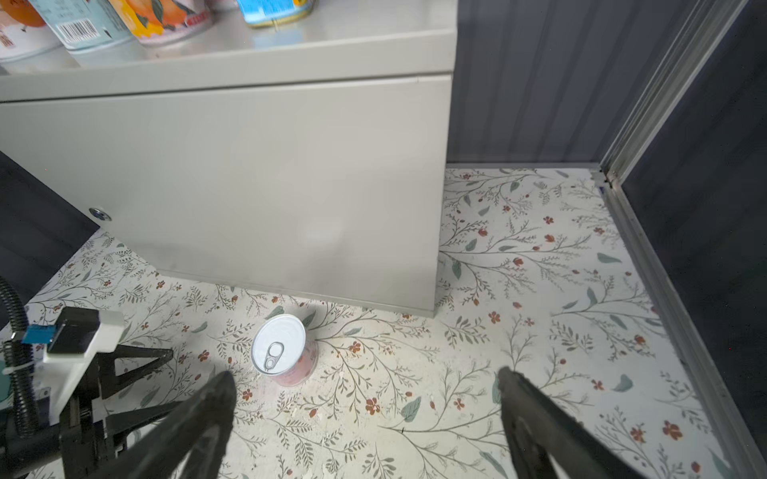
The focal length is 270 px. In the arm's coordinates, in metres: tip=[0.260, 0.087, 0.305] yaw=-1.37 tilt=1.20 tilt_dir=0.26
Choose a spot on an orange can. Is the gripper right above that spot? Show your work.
Orange can: pixel (161, 22)
Where the gripper would land: (403, 457)
Error right in the image: about -0.149 m
Error up in the image: about 0.227 m
Image right, in the arm's axes = (cos(yaw), sin(yaw)) = (cos(-1.37), sin(-1.37)) = (0.199, -0.980)
Image up, in the arm's axes = (-sin(yaw), cos(yaw)) = (0.980, 0.199)
Move = error right * image right + error up * image up = -0.149 * (0.199, -0.980) + 0.227 * (0.980, 0.199) = (0.193, 0.191) m
New position = tip + move = (0.260, 0.087) + (0.193, 0.191) = (0.453, 0.278) m
Distance to move = sqrt(0.193^2 + 0.191^2) = 0.272 m
Lined up (within 0.02 m)? 0.272 >= 0.02, so no
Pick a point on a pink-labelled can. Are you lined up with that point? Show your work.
Pink-labelled can: pixel (283, 353)
Where the gripper would land: (403, 457)
Error right in the image: about -0.142 m
Error up in the image: about 0.098 m
Image right, in the arm's axes = (cos(yaw), sin(yaw)) = (cos(-1.37), sin(-1.37)) = (0.199, -0.980)
Image up, in the arm's axes = (-sin(yaw), cos(yaw)) = (0.980, 0.199)
Move = error right * image right + error up * image up = -0.142 * (0.199, -0.980) + 0.098 * (0.980, 0.199) = (0.068, 0.159) m
New position = tip + move = (0.260, 0.087) + (0.068, 0.159) = (0.328, 0.246) m
Distance to move = sqrt(0.068^2 + 0.159^2) = 0.173 m
Lined up (within 0.02 m)? 0.173 >= 0.02, so no
